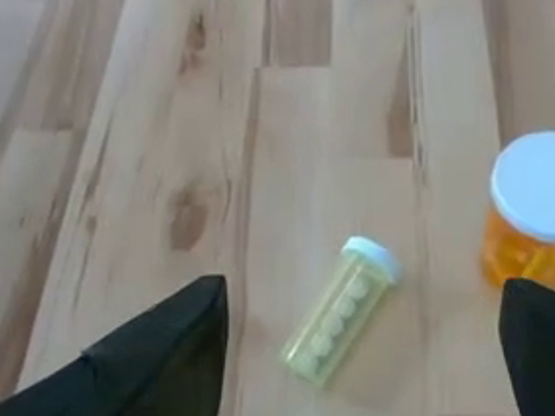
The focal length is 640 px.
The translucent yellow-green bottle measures 24 mm across.
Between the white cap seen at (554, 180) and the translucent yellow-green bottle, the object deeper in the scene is the translucent yellow-green bottle.
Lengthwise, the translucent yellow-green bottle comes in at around 65 mm.
